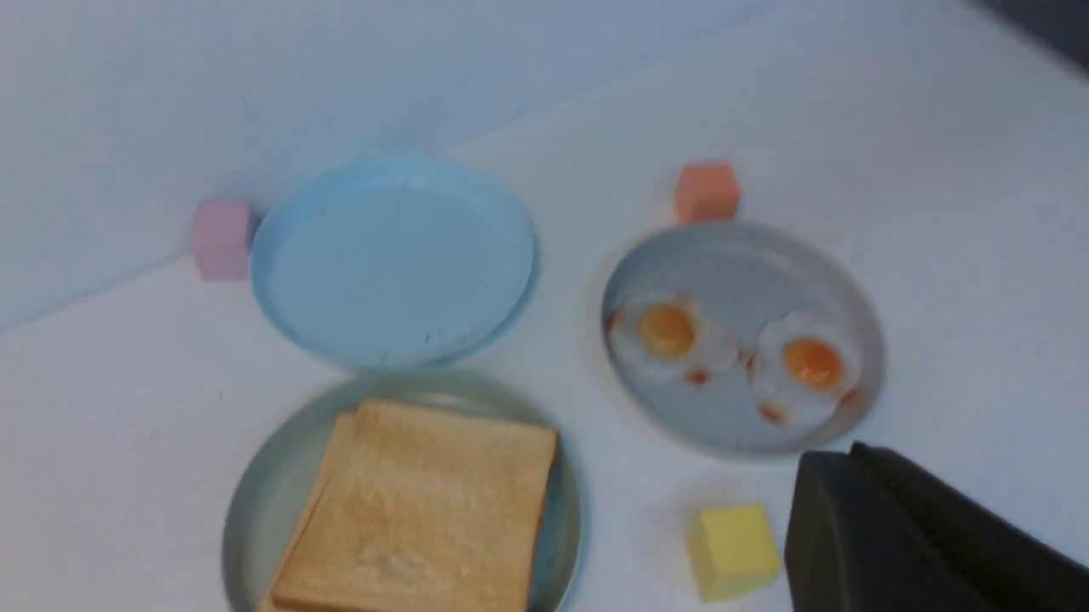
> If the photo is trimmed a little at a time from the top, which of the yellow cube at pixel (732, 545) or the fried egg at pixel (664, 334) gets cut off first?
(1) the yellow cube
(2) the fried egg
2
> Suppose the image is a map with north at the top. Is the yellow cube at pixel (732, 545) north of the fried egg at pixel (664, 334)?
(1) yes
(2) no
2
